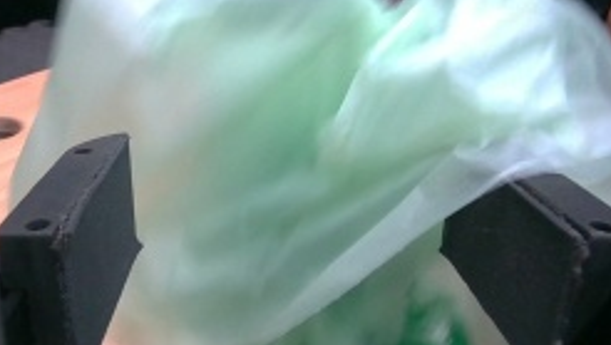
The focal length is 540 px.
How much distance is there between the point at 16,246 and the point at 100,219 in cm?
1.7

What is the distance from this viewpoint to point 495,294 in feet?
0.312

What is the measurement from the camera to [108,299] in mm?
88

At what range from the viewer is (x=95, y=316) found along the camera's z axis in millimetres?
82

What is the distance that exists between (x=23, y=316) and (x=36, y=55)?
2.396m

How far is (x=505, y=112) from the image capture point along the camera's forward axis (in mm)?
104

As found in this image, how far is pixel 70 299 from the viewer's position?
72 millimetres

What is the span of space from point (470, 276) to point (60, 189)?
7.4 centimetres

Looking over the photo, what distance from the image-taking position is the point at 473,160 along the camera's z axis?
0.095 m

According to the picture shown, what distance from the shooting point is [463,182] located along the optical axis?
0.096m

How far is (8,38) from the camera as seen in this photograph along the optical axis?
227.5cm

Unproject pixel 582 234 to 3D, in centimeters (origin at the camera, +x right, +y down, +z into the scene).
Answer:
(3.7, 0.8, 7.8)

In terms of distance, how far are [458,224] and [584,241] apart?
3.2 centimetres

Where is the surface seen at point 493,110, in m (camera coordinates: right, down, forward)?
(0.034, -0.011, 0.103)

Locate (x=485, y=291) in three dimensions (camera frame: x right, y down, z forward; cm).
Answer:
(3.1, 2.1, 9.8)

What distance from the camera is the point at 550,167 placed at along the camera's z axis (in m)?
0.096

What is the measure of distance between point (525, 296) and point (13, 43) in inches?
101.55
